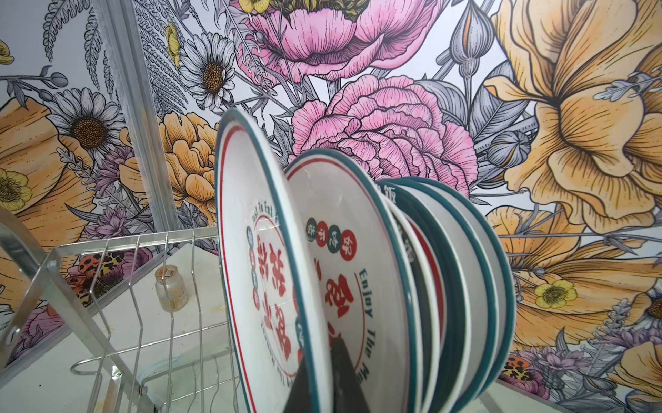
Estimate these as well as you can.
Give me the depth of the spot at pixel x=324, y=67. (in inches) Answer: About 14 inches
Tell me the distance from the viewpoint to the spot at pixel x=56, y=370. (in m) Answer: About 0.39 meters
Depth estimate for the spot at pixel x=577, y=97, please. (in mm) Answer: About 281 millimeters
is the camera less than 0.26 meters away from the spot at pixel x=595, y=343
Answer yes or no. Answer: No
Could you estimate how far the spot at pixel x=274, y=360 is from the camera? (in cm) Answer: About 17 centimeters
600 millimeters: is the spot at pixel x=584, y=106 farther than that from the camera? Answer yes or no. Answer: No
